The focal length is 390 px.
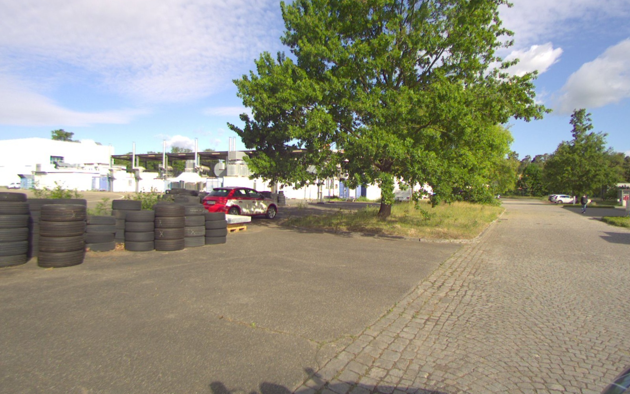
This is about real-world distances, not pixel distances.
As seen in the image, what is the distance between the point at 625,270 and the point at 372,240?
5.80 m

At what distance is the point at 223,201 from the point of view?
53.0 ft

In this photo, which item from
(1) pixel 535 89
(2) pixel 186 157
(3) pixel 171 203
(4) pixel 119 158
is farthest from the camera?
(4) pixel 119 158

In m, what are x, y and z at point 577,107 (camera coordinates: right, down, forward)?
(38.64, -12.62, 57.83)

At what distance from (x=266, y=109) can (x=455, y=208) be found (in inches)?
559

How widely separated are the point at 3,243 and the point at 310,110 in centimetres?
927

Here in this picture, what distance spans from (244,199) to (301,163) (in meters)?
3.99

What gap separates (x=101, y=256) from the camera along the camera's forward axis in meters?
7.65

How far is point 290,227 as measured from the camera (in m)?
14.7

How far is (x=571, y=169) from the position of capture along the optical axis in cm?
5588

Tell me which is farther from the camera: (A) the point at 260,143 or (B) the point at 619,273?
(A) the point at 260,143

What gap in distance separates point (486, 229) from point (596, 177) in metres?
51.2

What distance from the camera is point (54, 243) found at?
6.55 m

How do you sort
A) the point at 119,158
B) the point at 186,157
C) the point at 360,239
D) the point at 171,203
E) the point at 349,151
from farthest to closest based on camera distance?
the point at 119,158 > the point at 186,157 > the point at 360,239 > the point at 349,151 > the point at 171,203

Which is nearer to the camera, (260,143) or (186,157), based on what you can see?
(260,143)

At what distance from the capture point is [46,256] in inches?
258

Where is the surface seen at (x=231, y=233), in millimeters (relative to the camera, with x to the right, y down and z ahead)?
(-2654, 1132, 12423)

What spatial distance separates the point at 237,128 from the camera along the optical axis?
13823 millimetres

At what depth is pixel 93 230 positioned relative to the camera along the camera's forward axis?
8.47 meters

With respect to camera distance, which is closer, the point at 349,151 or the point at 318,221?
the point at 349,151

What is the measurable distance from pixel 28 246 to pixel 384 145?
8393 millimetres

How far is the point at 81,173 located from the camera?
77462mm

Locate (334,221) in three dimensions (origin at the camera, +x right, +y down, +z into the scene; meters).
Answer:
(0.75, 0.89, 15.09)
